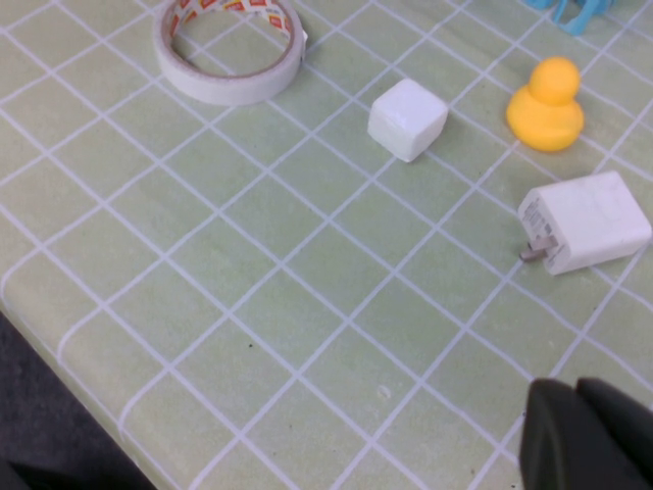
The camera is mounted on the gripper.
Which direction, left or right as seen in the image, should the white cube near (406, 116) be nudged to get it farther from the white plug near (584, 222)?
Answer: Left
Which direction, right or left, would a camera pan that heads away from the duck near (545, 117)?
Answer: Left
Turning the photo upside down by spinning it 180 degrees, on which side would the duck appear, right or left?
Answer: Left
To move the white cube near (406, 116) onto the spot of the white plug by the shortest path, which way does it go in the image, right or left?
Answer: Right
